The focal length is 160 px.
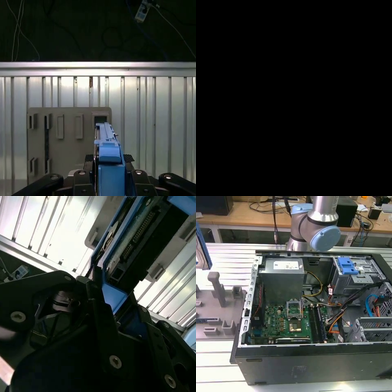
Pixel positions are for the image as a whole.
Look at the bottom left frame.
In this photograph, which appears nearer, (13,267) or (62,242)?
(62,242)

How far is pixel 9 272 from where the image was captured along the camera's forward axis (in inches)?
50.95

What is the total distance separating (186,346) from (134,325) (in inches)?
1.35

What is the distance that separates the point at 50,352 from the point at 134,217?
11.4 cm

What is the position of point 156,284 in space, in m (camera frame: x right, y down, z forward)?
(0.160, -0.025, 0.439)

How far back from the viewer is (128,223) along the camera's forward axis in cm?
13.0

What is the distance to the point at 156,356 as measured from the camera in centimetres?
7.7

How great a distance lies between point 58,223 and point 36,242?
7.1 centimetres

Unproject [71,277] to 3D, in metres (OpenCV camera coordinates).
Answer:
(-0.018, -0.011, 0.110)

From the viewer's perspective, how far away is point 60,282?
0.099m

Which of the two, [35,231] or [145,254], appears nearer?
[145,254]

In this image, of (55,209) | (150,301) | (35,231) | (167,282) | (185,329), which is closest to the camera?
(55,209)

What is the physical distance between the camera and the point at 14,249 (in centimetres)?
39.3

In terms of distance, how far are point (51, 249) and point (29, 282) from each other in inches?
13.01

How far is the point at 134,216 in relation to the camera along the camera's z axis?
12.6 centimetres

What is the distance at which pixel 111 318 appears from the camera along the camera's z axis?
0.284ft

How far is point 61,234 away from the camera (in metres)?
0.374
